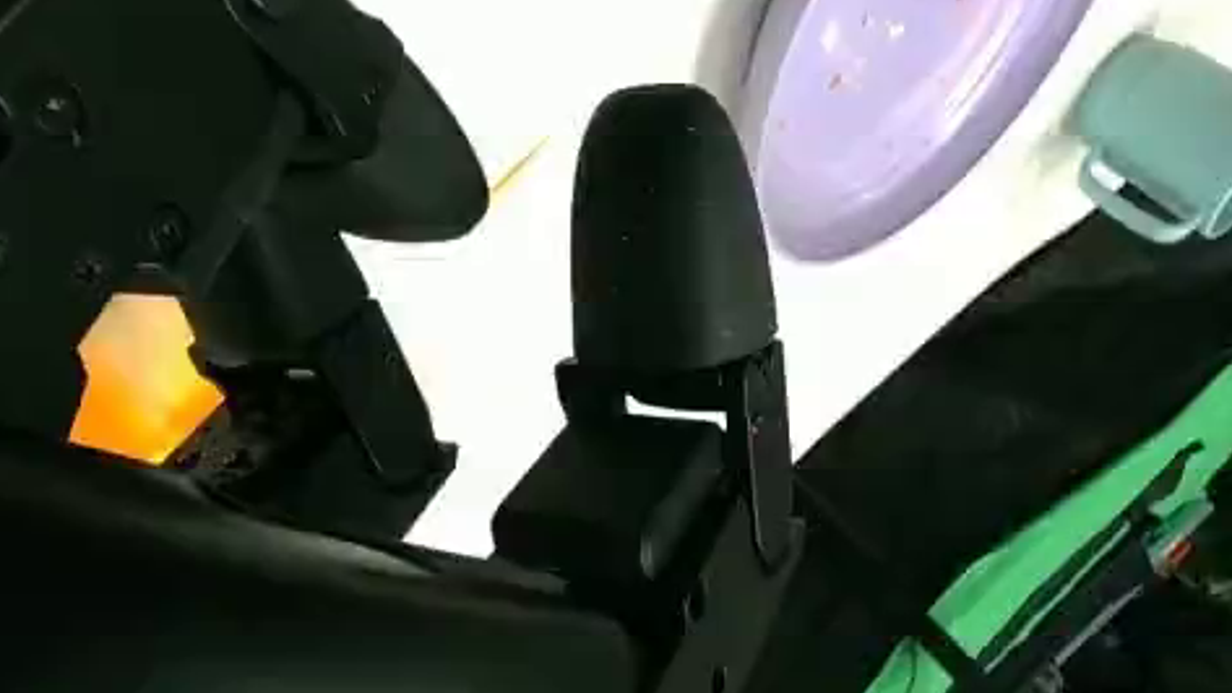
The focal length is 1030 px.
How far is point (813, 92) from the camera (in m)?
0.361
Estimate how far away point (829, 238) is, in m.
0.408
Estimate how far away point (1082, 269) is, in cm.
98.1
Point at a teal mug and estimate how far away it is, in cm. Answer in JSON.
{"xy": [1178, 126], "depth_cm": 51.0}
